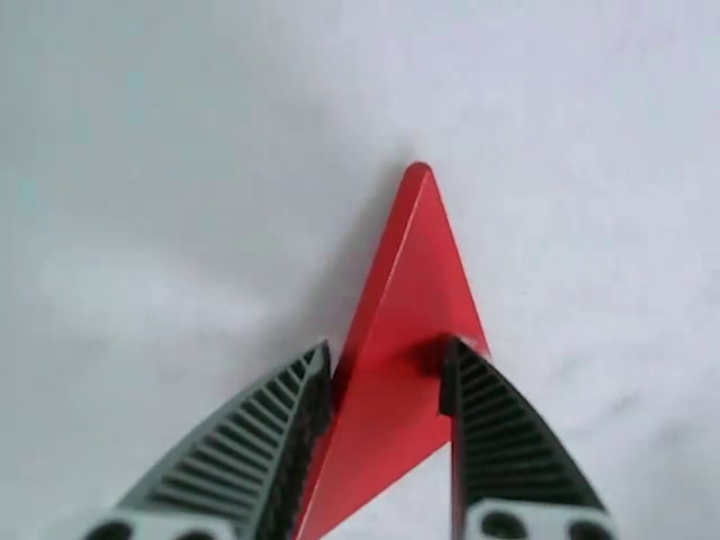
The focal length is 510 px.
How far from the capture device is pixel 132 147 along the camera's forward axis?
115 mm

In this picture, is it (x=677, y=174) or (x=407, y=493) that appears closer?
(x=677, y=174)

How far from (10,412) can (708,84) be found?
192 mm

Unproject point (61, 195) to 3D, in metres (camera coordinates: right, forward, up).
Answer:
(-0.069, 0.118, 0.018)

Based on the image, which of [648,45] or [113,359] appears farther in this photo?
[113,359]

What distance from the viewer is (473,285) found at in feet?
0.417

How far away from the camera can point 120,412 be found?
139 millimetres

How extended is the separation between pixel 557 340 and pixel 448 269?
0.038 metres

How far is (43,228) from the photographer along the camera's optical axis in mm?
121

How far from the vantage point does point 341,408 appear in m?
0.125

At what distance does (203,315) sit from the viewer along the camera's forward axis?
129 mm

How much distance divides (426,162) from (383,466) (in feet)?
0.266

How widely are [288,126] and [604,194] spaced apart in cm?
7.5

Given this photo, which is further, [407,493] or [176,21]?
[407,493]

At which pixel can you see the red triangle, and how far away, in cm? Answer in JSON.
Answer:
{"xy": [411, 270], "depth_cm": 11.5}

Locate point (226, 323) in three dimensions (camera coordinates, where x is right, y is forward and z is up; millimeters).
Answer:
(-34, 130, -13)

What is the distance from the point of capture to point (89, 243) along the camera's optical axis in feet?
0.401

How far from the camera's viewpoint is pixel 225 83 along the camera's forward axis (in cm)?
11.1
